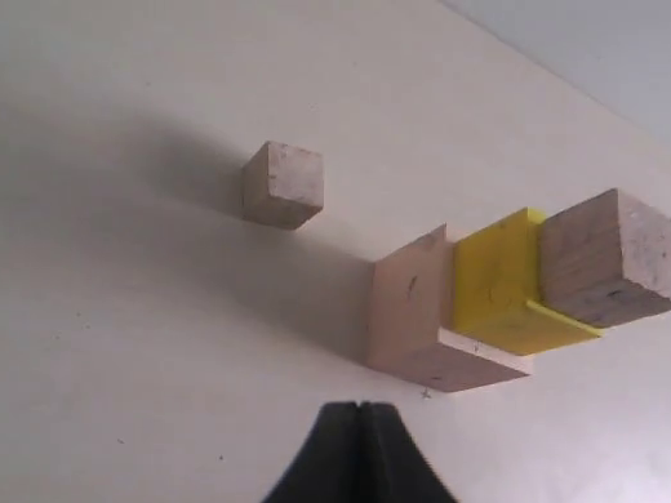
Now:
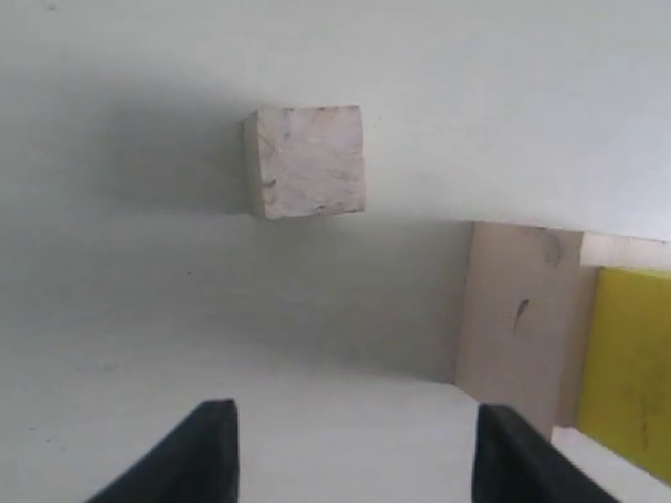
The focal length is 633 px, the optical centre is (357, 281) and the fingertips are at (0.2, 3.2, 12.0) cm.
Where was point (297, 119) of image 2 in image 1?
[289, 150]
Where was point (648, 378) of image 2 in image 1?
[488, 272]
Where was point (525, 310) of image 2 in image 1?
[415, 283]
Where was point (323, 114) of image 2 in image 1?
[302, 153]
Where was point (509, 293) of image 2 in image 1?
[402, 281]
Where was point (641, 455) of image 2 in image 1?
[490, 307]
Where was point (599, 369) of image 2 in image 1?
[461, 289]
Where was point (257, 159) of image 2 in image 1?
[267, 164]
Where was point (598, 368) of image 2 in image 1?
[460, 288]
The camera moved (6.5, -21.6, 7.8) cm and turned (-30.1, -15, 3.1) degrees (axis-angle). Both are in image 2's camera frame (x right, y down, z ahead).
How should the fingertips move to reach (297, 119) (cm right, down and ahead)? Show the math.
Same point in image 1: (289, 150)
Lens distortion: small
With the camera's turn undone = (289, 150) rotated by (30.1, 15, -3.1) degrees = (445, -288)
Parallax in y = -288 - 119 = -407 px
Pixels from centre = -288 - 281 = -569 px
Depth = (focal length * move down - pixels from centre * move ahead) / parallax = (633 * (-21.6) - (-569) * 7.8) / (-407) = (-13672.8 - (-4438.2)) / (-407) = -9234.6 / (-407) = 22.7 cm
Right of the camera = (x - centre x) * depth / focal length = (297 - 357) * 22.7 / 633 = -2.2 cm
Down from the camera = (y - centre y) * depth / focal length = (119 - 281) * 22.7 / 633 = -5.8 cm
From the fingertips = (right, down, depth) - fingertips = (-2.2, -5.8, 22.7) - (0.2, 3.2, 12.0) = (-2.4, -9.0, 10.7) cm
Would closing now pinch that exact spot? no
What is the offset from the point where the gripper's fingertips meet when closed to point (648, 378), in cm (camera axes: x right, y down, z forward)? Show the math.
Same point in image 1: (488, 272)
Lens distortion: small
With the camera's turn undone = (488, 272) rotated by (30.1, 15, -3.1) degrees = (711, -138)
Parallax in y = -138 - 378 = -516 px
Pixels from centre = -138 - 281 = -419 px
Depth = (focal length * move down - pixels from centre * move ahead) / parallax = (633 * (-21.6) - (-419) * 7.8) / (-516) = (-13672.8 - (-3268.2)) / (-516) = -10404.6 / (-516) = 20.2 cm
Right of the camera = (x - centre x) * depth / focal length = (648 - 357) * 20.2 / 633 = 9.3 cm
Down from the camera = (y - centre y) * depth / focal length = (378 - 281) * 20.2 / 633 = 3.1 cm
From the fingertips = (right, down, depth) - fingertips = (9.3, 3.1, 20.2) - (0.2, 3.2, 12.0) = (9.1, -0.1, 8.2) cm
Would closing now pinch that exact spot? no
